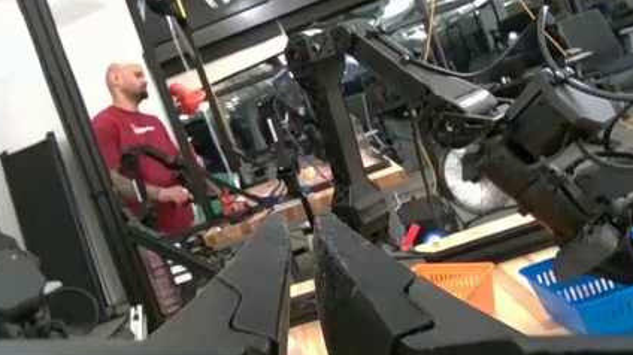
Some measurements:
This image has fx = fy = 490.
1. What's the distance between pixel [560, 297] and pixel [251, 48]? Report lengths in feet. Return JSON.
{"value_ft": 14.0}
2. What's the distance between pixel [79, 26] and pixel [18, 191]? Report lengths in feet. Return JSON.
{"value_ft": 4.3}
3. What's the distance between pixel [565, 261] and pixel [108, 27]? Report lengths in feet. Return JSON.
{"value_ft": 10.0}
